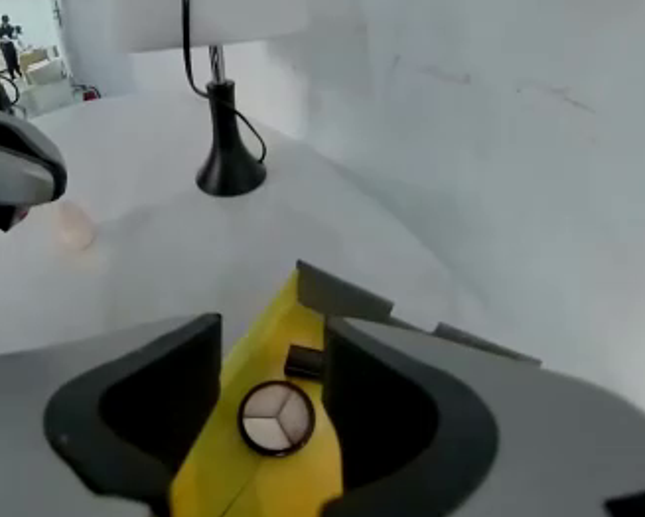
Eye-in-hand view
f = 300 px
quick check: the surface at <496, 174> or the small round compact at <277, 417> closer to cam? small round compact at <277, 417>
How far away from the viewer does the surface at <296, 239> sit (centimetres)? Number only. 33
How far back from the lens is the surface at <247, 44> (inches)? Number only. 16
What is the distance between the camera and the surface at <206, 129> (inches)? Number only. 19
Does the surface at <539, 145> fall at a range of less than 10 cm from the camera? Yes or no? No.
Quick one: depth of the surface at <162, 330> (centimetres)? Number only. 10
